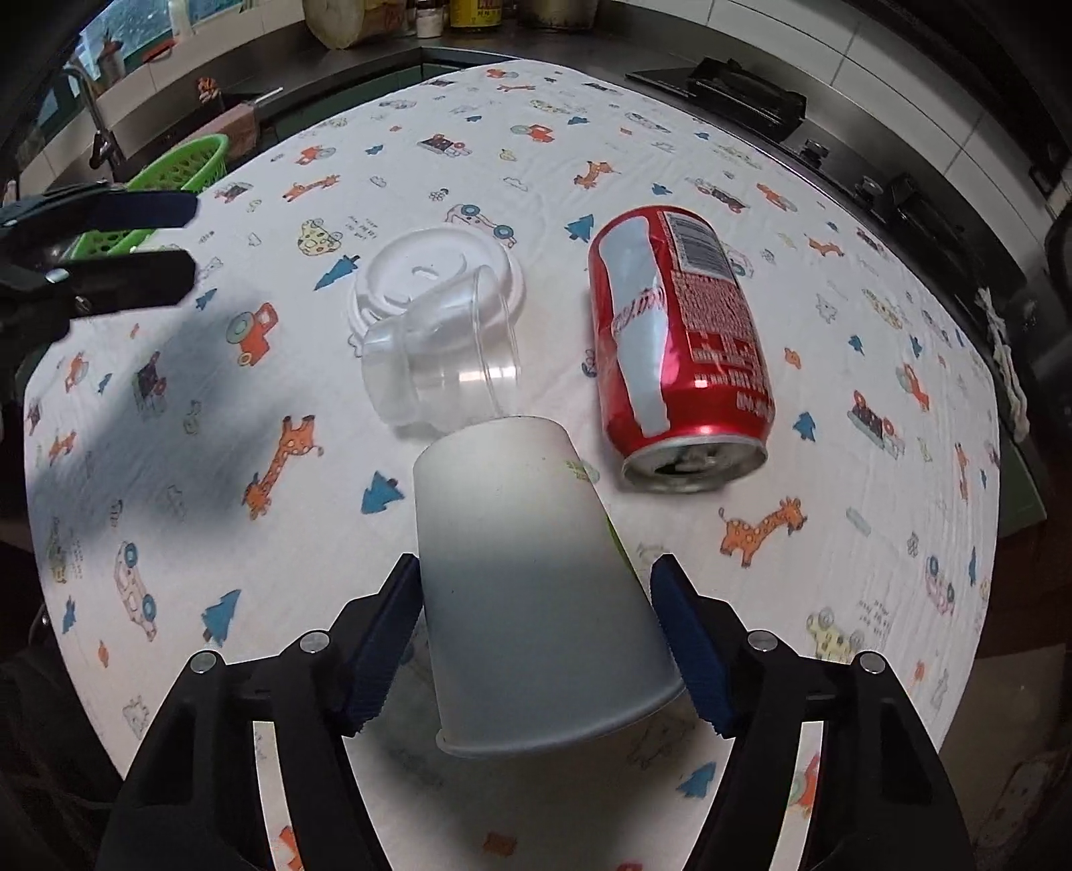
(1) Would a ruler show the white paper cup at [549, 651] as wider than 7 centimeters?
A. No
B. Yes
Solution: A
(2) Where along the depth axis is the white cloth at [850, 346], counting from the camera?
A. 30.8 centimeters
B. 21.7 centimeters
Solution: B
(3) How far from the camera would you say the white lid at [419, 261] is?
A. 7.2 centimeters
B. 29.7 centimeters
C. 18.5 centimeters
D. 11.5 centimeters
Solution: C
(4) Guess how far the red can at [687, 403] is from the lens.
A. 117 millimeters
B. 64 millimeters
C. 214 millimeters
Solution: A
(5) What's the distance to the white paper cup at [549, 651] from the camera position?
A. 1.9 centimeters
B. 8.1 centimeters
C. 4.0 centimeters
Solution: B
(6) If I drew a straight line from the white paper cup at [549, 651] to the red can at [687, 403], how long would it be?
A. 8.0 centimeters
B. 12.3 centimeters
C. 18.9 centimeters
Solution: A
